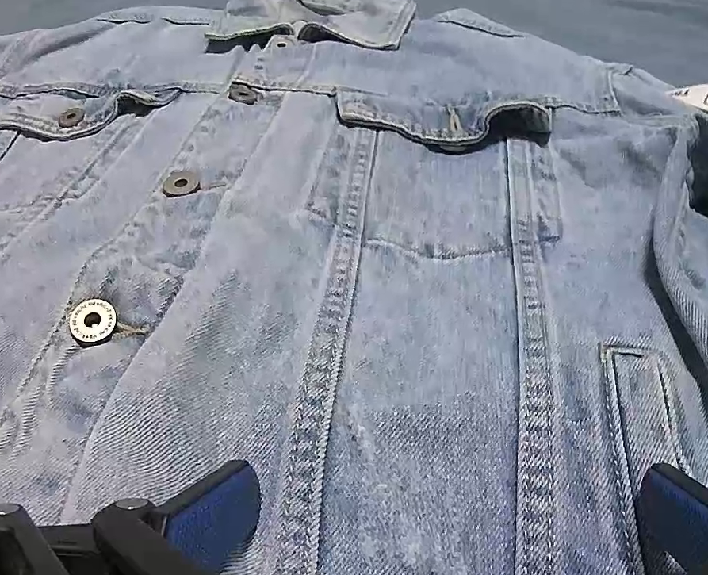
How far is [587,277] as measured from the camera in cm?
20.8

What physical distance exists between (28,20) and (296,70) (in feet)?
1.46

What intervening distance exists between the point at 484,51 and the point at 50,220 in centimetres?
32.3

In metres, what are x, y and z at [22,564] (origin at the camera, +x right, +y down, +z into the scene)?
(-0.054, 0.041, 0.074)

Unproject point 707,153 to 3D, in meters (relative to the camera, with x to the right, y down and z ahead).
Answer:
(0.159, -0.065, 0.229)

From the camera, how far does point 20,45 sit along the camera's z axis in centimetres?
39.6

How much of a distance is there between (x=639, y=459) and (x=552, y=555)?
0.04m

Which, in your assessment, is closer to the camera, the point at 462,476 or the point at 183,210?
the point at 462,476

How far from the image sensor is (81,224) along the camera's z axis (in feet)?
0.79

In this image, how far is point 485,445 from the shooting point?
0.16m

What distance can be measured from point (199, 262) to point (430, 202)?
10.0 centimetres

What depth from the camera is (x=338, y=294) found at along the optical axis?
20.4 cm

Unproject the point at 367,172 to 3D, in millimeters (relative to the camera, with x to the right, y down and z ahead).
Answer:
(5, -53, 269)

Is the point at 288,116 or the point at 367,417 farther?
the point at 288,116

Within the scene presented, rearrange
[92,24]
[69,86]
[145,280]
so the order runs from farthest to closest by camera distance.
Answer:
1. [92,24]
2. [69,86]
3. [145,280]

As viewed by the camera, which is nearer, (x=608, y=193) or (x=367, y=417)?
(x=367, y=417)

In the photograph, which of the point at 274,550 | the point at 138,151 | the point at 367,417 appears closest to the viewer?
the point at 274,550

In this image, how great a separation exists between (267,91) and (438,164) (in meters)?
0.14

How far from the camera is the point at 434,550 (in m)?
0.13

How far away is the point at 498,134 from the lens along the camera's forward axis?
296 mm

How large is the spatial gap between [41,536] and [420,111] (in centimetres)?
29.4

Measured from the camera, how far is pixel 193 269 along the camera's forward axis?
0.703 ft

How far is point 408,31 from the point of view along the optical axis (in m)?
0.45
